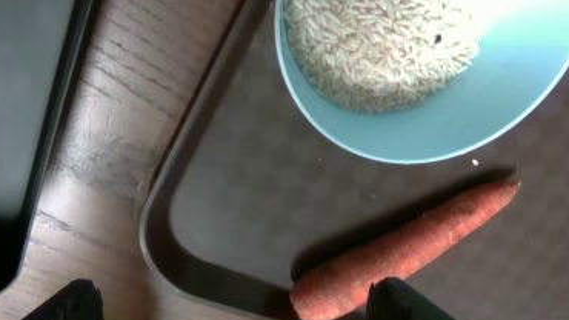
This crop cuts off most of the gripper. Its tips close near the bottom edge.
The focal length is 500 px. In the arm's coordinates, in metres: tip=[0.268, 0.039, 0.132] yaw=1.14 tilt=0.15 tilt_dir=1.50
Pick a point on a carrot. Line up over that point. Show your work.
Carrot: pixel (328, 294)
Spot straight below the gripper: (186, 78)
Error right in the image ≈ 0.068 m
Error up in the image ≈ -0.109 m
Image right, in the arm's axes = (cos(yaw), sin(yaw)) = (cos(1.14), sin(1.14)) = (0.418, 0.909)
Image up, in the arm's axes = (-sin(yaw), cos(yaw)) = (-0.909, 0.418)
Move = error right · image right + error up · image up = 0.068 · (0.418, 0.909) + (-0.109) · (-0.909, 0.418) = (0.128, 0.016) m
Target = tip + move = (0.268, 0.039) + (0.128, 0.016) = (0.396, 0.055) m
Length of the move = √(0.128² + 0.016²) = 0.129 m
Lined up already (within 0.02 m)? 0.129 ≥ 0.02, so no
